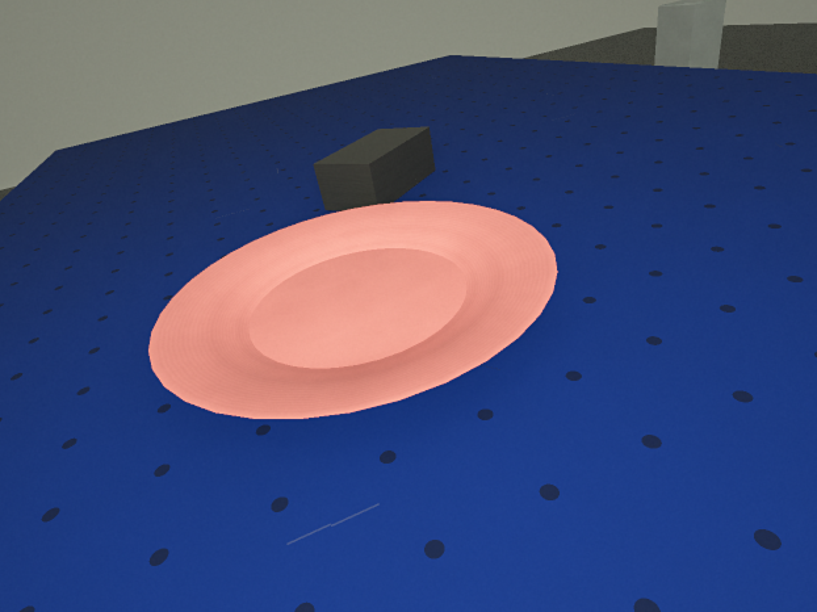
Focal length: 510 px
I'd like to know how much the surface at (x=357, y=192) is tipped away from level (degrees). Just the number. 90
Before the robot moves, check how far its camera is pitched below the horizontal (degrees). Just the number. 31
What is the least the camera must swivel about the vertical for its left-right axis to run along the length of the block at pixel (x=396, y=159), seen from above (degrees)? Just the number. 60
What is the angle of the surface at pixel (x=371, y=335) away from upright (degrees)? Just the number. 90
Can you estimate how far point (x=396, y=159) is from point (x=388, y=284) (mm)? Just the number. 152
